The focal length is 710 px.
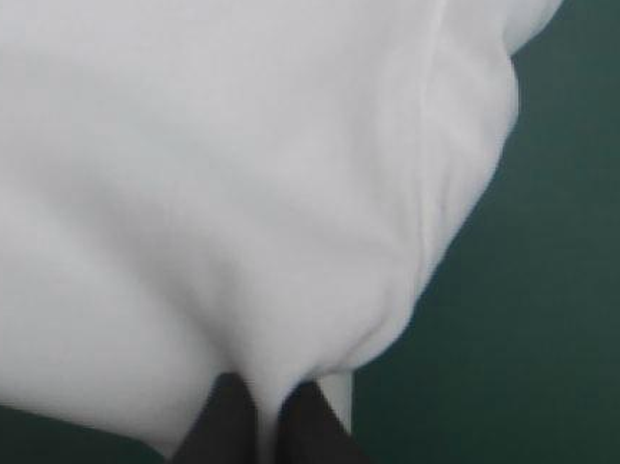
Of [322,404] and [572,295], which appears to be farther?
[572,295]

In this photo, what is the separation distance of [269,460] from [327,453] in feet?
0.064

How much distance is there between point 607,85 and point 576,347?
0.080 m

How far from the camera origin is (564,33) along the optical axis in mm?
217

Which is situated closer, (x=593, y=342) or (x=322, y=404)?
(x=322, y=404)

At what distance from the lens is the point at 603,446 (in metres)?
0.234

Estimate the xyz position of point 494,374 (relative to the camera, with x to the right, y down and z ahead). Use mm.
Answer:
(59, 46, 233)

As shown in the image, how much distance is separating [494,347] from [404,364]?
2.9 centimetres

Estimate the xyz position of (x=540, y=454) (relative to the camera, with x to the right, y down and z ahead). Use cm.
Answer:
(7.4, 7.2, 23.5)

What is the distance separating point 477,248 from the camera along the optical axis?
22.7cm

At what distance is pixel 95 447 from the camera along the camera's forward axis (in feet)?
0.800

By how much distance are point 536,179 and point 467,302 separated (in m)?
0.043

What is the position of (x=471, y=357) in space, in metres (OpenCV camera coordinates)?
(0.052, 0.040, 0.232)

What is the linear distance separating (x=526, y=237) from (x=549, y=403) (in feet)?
0.178

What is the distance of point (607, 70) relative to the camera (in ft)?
0.714

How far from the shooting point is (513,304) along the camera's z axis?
22.9 centimetres

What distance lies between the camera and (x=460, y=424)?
0.236 metres

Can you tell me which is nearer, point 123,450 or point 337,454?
point 337,454

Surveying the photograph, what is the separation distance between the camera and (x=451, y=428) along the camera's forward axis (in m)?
0.236

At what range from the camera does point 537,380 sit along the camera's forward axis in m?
0.232

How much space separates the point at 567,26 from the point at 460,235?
6.8 centimetres
